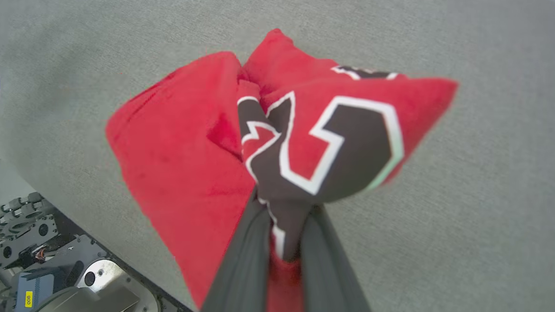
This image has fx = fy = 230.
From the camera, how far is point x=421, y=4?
about 0.247 meters
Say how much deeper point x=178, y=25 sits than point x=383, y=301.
about 0.058 meters
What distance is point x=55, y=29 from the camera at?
about 0.286 meters
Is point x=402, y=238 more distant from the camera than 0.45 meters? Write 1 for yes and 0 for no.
0
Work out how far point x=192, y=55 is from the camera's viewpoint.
about 0.252 meters
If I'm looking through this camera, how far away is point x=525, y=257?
about 0.195 meters
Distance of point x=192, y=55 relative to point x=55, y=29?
about 0.207 meters
